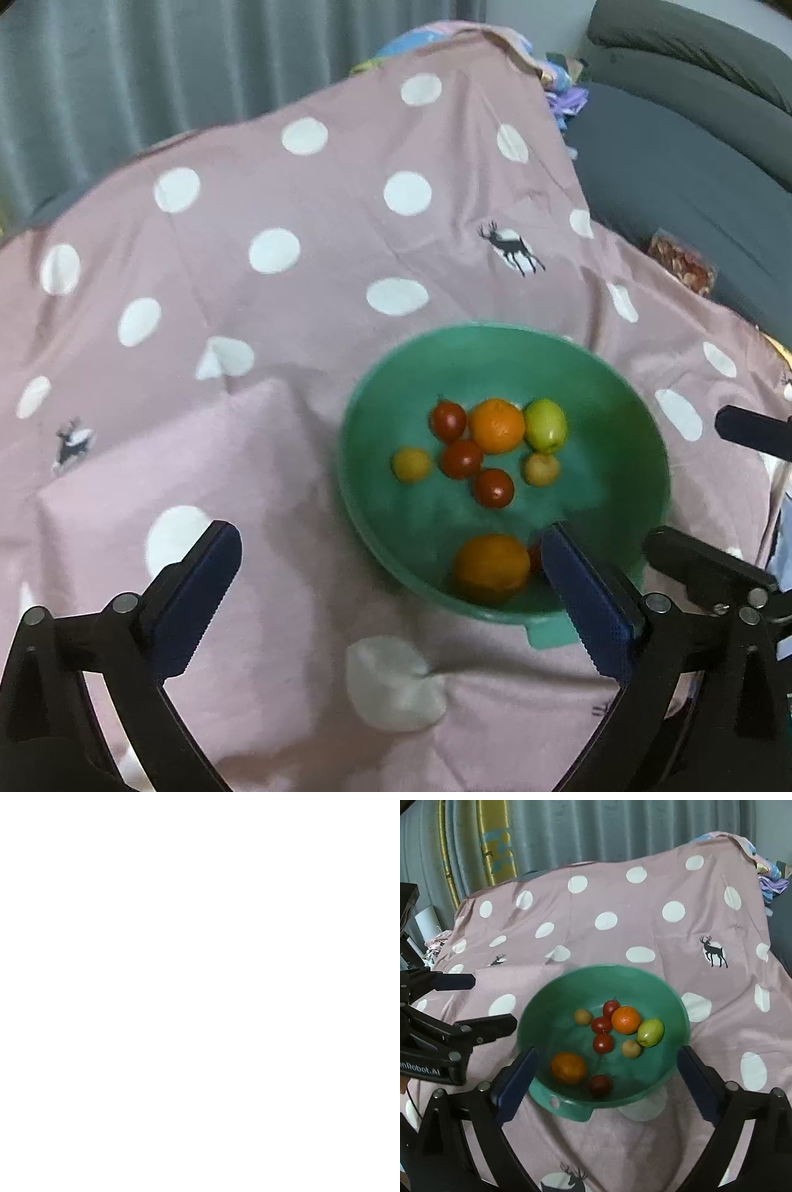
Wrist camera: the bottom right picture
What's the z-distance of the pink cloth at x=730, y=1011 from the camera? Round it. 27 cm
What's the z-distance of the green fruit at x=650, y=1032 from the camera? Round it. 24 cm
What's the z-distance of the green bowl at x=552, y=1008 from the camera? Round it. 28 cm
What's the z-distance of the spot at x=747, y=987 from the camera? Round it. 31 cm
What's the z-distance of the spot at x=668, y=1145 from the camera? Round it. 15 cm
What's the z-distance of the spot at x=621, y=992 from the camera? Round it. 30 cm
